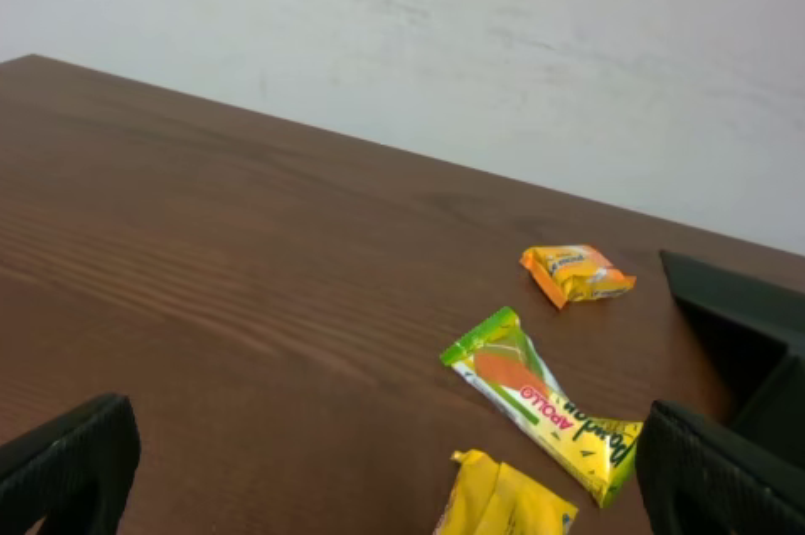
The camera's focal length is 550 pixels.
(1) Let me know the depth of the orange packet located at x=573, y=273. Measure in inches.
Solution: The depth is 16.7 inches.
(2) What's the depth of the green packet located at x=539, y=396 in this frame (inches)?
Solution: I'd estimate 12.0 inches.
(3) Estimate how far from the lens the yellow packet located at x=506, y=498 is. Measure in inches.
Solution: Its depth is about 9.6 inches.
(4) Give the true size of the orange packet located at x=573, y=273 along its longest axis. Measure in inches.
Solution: About 3.1 inches.
